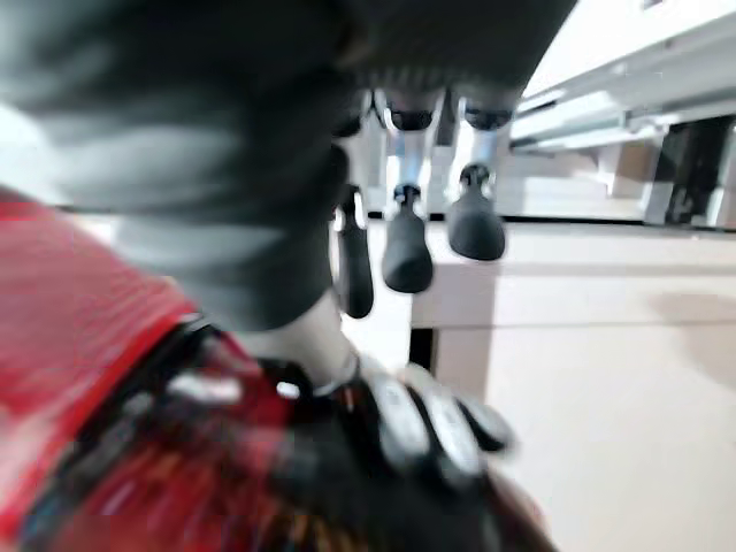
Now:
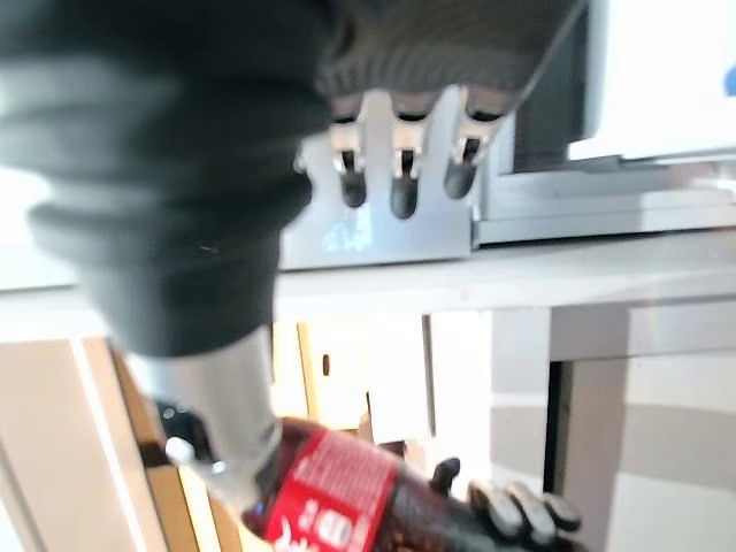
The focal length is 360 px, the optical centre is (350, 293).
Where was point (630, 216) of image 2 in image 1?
[516, 201]
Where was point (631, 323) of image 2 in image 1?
[507, 296]
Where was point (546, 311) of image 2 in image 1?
hidden
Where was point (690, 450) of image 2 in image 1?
[563, 432]
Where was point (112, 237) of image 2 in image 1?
moved
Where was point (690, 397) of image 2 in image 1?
[562, 376]
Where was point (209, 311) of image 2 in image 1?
on the gripper
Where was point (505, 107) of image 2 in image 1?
on the gripper
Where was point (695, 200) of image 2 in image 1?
[574, 191]
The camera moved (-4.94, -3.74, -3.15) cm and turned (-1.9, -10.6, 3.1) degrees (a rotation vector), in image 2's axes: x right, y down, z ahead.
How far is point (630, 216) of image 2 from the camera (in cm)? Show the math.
Match in image 1: (516, 201)
Lens distortion: small
Without the rotation = (516, 201) rotated by (1.9, 10.6, -3.1) degrees = (601, 165)
Parallax in y = 165 - 216 = -51 px
Pixels from centre = 165 - 293 = -128 px
Depth = (focal length * move down - pixels from centre * move ahead) / parallax = (360 * (-3.74) - (-128) * (-3.15)) / (-51) = (-1346.4 - 403.2) / (-51) = -1749.6 / (-51) = 34.3 cm
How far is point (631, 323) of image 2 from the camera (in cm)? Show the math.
Match in image 1: (507, 296)
Lens distortion: small
Without the rotation = (507, 296) rotated by (1.9, 10.6, -3.1) degrees = (594, 272)
Parallax in y = 272 - 323 = -51 px
Pixels from centre = 272 - 293 = -21 px
Depth = (focal length * move down - pixels from centre * move ahead) / parallax = (360 * (-3.74) - (-21) * (-3.15)) / (-51) = (-1346.4 - 66.15) / (-51) = -1412.55 / (-51) = 27.7 cm
